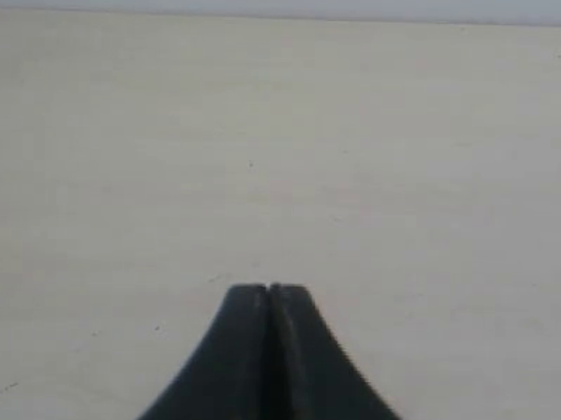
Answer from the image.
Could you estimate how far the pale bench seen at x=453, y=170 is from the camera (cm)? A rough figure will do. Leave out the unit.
46
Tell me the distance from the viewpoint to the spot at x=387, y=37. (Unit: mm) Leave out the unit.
630
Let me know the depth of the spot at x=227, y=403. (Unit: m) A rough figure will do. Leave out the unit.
0.08
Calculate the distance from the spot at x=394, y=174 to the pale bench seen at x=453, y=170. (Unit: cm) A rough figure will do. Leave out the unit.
4
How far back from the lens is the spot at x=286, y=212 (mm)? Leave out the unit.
421
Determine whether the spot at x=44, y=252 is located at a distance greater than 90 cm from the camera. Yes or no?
No.
